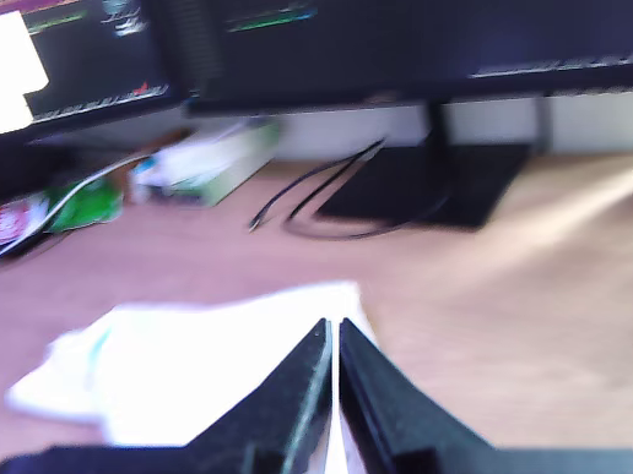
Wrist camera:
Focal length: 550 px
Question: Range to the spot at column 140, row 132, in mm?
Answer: around 874 mm

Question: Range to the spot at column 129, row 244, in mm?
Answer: around 643 mm

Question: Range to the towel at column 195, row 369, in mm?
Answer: around 413 mm

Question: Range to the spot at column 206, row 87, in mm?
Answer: around 621 mm

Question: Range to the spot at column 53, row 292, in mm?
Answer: around 582 mm

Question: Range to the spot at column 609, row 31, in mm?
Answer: around 388 mm

